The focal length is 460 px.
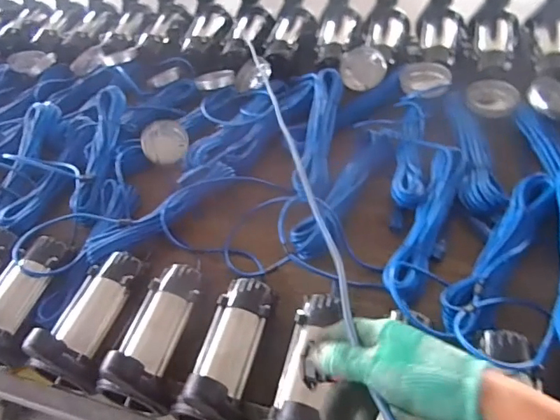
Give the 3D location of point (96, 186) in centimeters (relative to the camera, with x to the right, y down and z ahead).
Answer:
(-39.6, -5.0, 96.8)

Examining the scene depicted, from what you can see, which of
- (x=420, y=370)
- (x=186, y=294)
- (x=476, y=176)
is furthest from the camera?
(x=476, y=176)

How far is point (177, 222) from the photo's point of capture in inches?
35.30

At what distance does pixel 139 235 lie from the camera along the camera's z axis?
0.868 meters

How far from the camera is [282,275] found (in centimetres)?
85.6

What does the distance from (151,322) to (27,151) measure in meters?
0.590

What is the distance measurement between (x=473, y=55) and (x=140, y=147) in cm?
79.8

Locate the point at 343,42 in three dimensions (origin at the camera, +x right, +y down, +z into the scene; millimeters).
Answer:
(158, -423, 1166)

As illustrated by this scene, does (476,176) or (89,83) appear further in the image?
(89,83)

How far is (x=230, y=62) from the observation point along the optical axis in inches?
48.20

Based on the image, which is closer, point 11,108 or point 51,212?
point 51,212

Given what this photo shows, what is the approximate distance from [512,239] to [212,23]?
0.970 meters

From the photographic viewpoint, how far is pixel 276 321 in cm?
84.9

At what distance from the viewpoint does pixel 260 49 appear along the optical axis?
1.205 meters

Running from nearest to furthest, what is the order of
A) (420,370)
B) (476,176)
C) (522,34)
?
1. (420,370)
2. (476,176)
3. (522,34)

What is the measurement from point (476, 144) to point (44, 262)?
0.891 meters

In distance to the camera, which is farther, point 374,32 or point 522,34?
point 374,32

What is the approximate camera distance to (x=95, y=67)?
1.257 metres

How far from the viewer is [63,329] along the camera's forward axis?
71.8 centimetres

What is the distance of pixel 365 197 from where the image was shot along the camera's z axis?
3.031 ft

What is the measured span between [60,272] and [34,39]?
0.887 m

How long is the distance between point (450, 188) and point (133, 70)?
0.852m

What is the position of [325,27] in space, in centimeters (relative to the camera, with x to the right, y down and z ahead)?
(12.2, -49.3, 124.9)
